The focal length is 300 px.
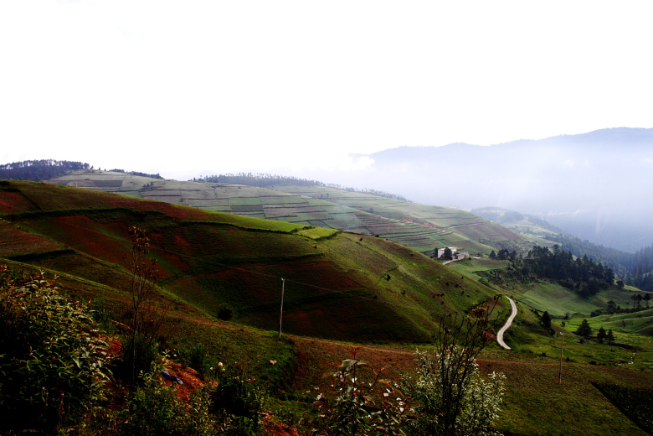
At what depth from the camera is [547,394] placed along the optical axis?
1179 inches

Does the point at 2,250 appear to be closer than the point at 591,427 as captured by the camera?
No

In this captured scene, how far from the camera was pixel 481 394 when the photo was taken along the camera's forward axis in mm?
9164

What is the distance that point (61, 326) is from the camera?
6.00 meters

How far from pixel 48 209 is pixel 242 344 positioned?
48.8 m

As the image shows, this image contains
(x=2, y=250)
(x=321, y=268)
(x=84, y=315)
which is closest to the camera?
(x=84, y=315)

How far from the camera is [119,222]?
5306 centimetres

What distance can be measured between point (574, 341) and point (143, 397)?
8698 centimetres

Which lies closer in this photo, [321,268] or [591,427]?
[591,427]

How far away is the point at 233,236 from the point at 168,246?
461 inches

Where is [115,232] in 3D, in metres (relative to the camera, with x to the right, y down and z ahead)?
(-34.92, 2.43, 50.16)

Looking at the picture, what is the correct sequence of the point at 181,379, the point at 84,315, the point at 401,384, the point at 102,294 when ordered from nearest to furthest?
the point at 84,315, the point at 401,384, the point at 181,379, the point at 102,294

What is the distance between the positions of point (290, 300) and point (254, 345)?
2109 cm

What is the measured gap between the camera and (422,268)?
76.3m

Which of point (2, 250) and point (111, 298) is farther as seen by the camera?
point (2, 250)

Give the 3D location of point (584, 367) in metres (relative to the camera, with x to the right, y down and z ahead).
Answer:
(32.74, 18.95, 38.34)

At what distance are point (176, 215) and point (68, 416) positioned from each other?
59851mm

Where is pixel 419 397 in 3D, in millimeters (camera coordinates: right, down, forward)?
(2822, 5478, 9227)

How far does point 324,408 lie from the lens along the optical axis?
5277 mm

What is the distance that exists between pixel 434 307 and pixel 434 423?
55730 mm

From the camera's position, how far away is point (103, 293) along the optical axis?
24859 millimetres

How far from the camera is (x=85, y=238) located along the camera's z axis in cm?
4516

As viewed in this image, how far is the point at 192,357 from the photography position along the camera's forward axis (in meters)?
15.5
